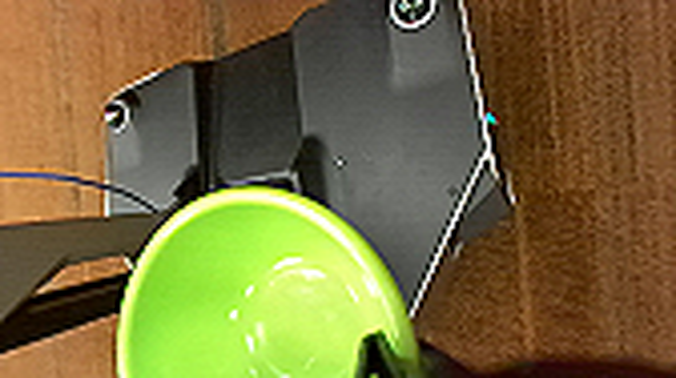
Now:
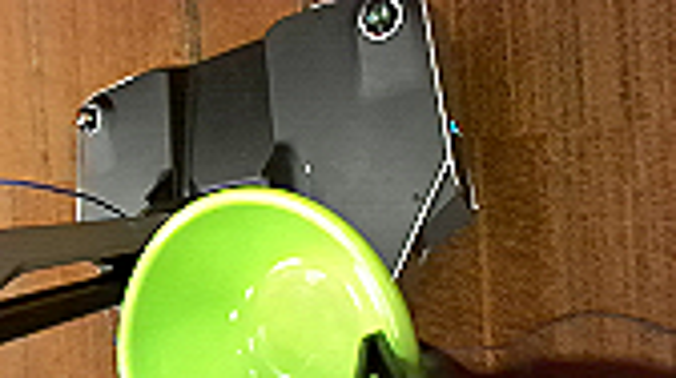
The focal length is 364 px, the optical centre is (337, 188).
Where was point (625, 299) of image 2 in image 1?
out of view
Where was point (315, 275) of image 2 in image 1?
moved
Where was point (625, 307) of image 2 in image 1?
out of view
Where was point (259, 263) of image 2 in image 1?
moved
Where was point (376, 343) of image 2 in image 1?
on the gripper
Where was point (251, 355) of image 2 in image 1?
moved
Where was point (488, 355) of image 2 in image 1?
out of view
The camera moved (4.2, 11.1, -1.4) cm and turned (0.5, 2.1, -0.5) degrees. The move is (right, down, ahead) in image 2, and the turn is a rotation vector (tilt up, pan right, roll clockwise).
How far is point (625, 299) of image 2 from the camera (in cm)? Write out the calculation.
In image 1: out of view, so can't triangulate
Estimated depth ≈ 62.3 cm
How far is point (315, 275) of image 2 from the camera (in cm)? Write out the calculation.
In image 1: it moved, so can't triangulate
Estimated depth ≈ 17.8 cm
